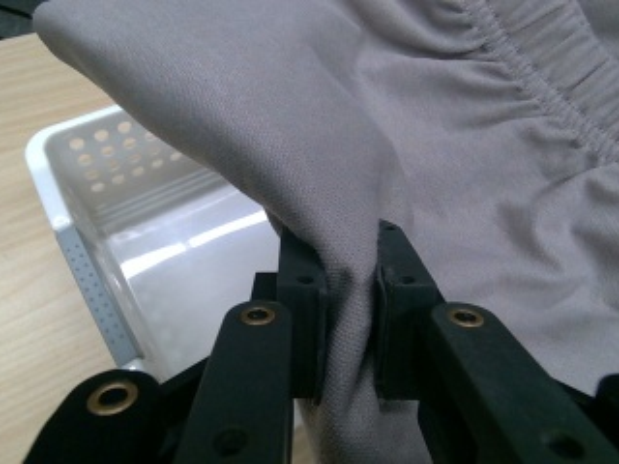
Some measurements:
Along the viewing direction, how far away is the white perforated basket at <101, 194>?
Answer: 293 millimeters
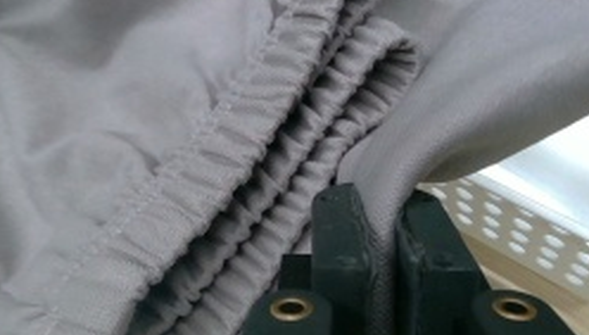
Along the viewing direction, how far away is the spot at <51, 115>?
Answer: 182 millimeters
